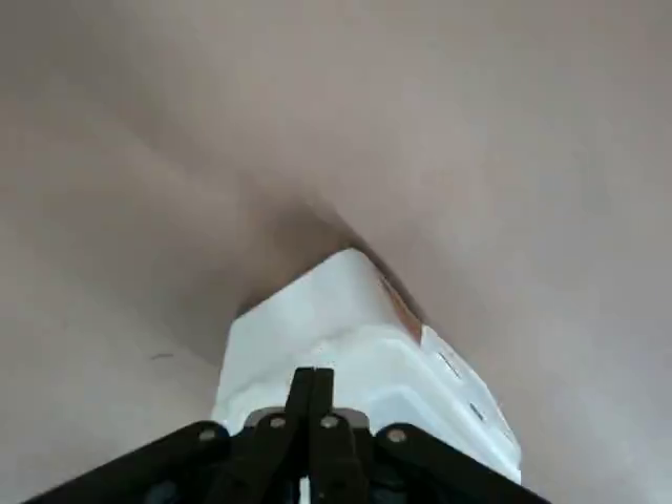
(1) please estimate depth for the surface at [258, 341]
Use a full sentence.
Solution: From the look of it, the surface at [258, 341] is 28.2 cm from the camera.
(2) How long would a straight line from the surface at [263, 91] to the surface at [105, 123] be? Use a full sentence.
Solution: The Euclidean distance from the surface at [263, 91] to the surface at [105, 123] measures 10.0 cm.
(3) Is the surface at [424, 341] more distant from the camera than 70 cm? Reply YES or NO.
Solution: NO
(4) How far is the surface at [258, 341] from the surface at [311, 89]? Use a full sentence.
Solution: The Euclidean distance from the surface at [258, 341] to the surface at [311, 89] measures 17.1 cm.
(5) Find the depth of the surface at [131, 209]. Use a full sentence.
Solution: Measured from the camera, the surface at [131, 209] is 28.3 cm away.
(6) Determine the distance from the surface at [424, 341] to the surface at [131, 209]. Use a full sentence.
Solution: The surface at [131, 209] lies at a distance from the surface at [424, 341] of about 22.1 cm.
